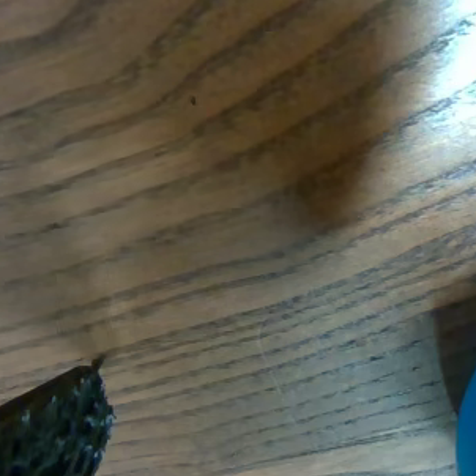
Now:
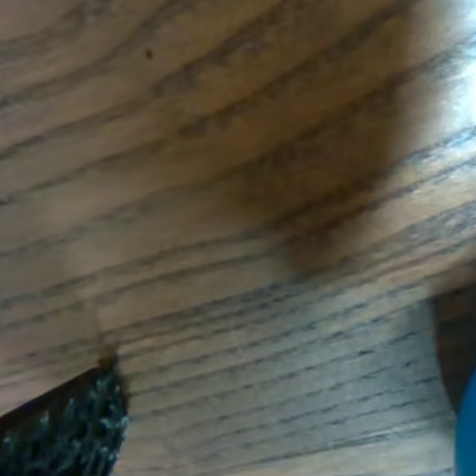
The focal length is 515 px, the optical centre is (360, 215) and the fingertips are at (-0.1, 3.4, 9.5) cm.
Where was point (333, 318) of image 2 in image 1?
[348, 327]
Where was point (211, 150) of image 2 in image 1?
[243, 181]
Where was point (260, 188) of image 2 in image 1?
[286, 214]
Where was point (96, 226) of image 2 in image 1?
[140, 246]
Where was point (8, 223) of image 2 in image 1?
[62, 243]
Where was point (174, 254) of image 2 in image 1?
[208, 271]
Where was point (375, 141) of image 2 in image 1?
[386, 173]
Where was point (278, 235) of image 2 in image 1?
[301, 254]
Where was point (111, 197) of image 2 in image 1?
[153, 221]
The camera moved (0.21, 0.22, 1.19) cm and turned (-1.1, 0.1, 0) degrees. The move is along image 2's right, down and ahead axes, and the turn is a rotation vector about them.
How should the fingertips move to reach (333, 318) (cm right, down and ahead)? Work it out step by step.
In image 1: (348, 327)
Lens distortion: small
Corrected for the turn = (348, 327) rotated by (1.1, -0.1, 0) degrees = (347, 317)
Shift in x = 347 − 333 = 14 px
Pixels from centre = 347 − 360 = -13 px
Depth = (focal length × move right − pixels from centre × move ahead) ÷ shift = (515 × 0.21 − (-13) × 1.19) ÷ 14 = (108.15 − (-15.47)) ÷ 14 = 123.62 ÷ 14 = 8.8 cm
Right of the camera = (x − centre x) × depth ÷ focal length = (333 − 360) × 8.8 ÷ 515 = -0.5 cm
Down from the camera = (y − centre y) × depth ÷ focal length = (318 − 215) × 8.8 ÷ 515 = 1.8 cm
Offset = (right, down, depth) − fingertips = (-0.5, 1.8, 8.8) − (-0.1, 3.4, 9.5) = (-0.4, -1.6, -0.7) cm
Between the fingers? maybe
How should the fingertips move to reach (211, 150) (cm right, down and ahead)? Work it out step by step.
In image 1: (243, 181)
Lens distortion: small
Corrected for the turn = (243, 181) rotated by (1.1, -0.1, 0) degrees = (242, 171)
Shift in x = 242 − 211 = 31 px
Pixels from centre = 242 − 360 = -118 px
Depth = (focal length × move right − pixels from centre × move ahead) ÷ shift = (515 × 0.21 − (-118) × 1.19) ÷ 31 = (108.15 − (-140.42)) ÷ 31 = 248.57 ÷ 31 = 8.0 cm
Right of the camera = (x − centre x) × depth ÷ focal length = (211 − 360) × 8.0 ÷ 515 = -2.3 cm
Down from the camera = (y − centre y) × depth ÷ focal length = (150 − 215) × 8.0 ÷ 515 = -1.0 cm
Offset = (right, down, depth) − fingertips = (-2.3, -1.0, 8.0) − (-0.1, 3.4, 9.5) = (-2.2, -4.4, -1.5) cm
Between the fingers? no
